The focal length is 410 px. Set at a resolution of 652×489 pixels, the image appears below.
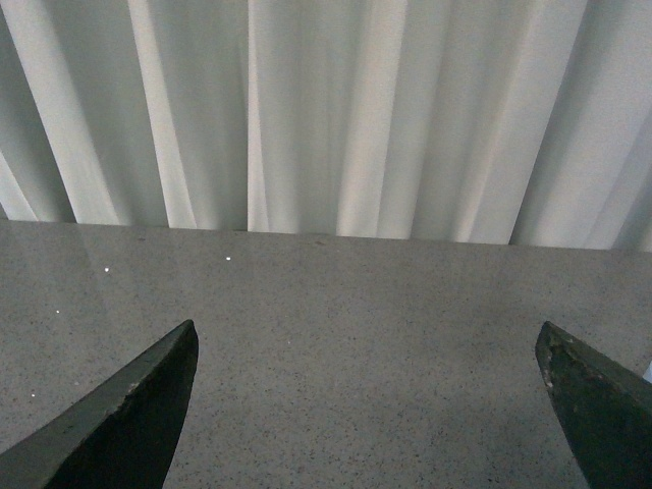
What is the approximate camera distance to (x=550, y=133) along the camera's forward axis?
0.59 meters

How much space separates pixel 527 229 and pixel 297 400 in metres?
0.50

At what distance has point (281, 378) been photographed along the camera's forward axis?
422mm

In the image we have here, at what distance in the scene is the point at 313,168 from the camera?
0.65m

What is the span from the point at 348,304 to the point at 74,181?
0.48m

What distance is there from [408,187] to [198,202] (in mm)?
337

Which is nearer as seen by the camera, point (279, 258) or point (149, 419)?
point (149, 419)

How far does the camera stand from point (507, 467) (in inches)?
13.37

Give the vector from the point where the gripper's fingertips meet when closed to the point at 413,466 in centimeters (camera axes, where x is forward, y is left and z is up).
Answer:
(23.9, -6.5, -16.1)

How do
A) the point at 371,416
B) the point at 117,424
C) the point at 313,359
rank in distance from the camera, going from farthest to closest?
1. the point at 313,359
2. the point at 371,416
3. the point at 117,424

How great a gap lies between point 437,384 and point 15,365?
44.7 cm

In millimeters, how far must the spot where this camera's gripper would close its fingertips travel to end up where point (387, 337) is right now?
389

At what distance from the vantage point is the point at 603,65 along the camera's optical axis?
0.52 meters

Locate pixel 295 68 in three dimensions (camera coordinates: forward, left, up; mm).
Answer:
(542, 39, 243)

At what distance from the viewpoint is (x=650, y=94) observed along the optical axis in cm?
51.8

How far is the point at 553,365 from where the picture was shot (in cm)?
9.3

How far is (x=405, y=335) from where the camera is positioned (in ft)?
1.58

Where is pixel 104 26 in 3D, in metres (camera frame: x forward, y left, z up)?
(0.534, 0.293, 0.297)

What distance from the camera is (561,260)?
25.12 inches

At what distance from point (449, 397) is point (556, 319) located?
0.698 feet

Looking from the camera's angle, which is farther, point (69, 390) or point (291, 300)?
point (291, 300)

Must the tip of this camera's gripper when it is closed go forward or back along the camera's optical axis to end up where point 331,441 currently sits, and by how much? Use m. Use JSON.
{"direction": "forward", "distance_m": 0.258}

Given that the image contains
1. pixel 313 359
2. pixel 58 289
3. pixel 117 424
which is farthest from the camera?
pixel 58 289

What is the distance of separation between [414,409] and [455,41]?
45.3cm

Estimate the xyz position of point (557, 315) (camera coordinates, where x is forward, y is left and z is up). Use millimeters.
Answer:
(521, -300, -83)

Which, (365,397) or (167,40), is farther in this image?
(167,40)

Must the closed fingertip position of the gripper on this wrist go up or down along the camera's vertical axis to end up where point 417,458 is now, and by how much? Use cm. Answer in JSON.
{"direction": "down", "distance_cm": 15.7}
